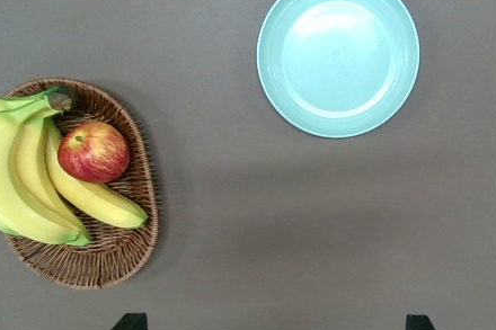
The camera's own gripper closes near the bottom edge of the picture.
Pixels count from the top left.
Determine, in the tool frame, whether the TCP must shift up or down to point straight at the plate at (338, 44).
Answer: up
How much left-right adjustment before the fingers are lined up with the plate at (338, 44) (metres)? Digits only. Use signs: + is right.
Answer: +0.051
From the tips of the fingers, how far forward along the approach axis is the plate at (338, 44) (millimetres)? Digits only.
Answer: 397
